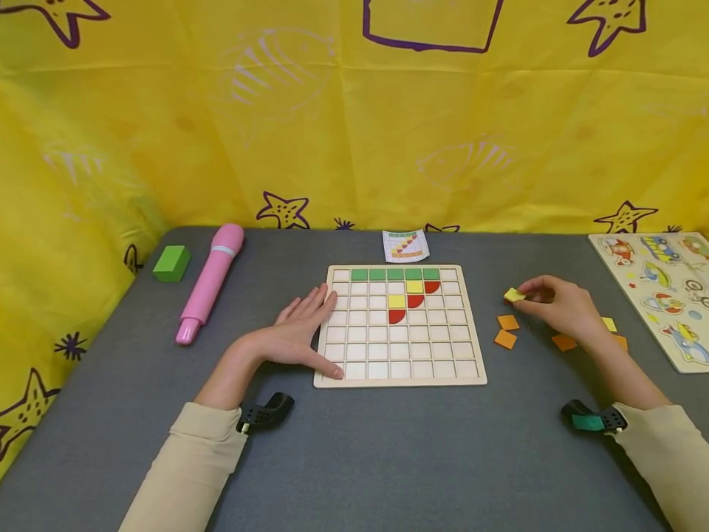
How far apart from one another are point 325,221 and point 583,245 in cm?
49.1

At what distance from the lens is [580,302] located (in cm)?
40.8

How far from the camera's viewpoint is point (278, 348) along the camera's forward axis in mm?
425

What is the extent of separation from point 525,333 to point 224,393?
40.0 cm

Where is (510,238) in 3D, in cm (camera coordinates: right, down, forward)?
(29.9, -5.9, 63.1)

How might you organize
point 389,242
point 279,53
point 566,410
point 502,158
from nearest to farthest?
point 566,410 < point 279,53 < point 502,158 < point 389,242

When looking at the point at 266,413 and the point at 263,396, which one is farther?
the point at 263,396

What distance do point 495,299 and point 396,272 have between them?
6.48 inches

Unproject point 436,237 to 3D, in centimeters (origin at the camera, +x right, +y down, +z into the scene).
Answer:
(15.4, -5.9, 62.9)

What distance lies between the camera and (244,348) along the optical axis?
16.10 inches

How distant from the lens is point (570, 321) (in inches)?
15.98

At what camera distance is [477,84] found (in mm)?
415

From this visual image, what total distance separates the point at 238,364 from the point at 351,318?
172 mm

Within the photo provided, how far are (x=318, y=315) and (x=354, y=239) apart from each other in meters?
0.202

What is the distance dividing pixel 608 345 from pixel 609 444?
0.129 metres

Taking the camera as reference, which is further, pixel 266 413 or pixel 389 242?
pixel 389 242

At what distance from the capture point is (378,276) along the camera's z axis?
56.6 centimetres

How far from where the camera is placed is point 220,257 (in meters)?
0.572

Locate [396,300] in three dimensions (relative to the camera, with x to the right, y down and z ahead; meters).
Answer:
(0.066, 0.060, 0.530)

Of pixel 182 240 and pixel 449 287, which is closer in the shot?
pixel 449 287

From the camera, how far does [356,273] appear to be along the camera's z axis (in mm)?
572

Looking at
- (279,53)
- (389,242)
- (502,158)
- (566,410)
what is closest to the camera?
(566,410)

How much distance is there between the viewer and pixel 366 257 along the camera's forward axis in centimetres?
59.8
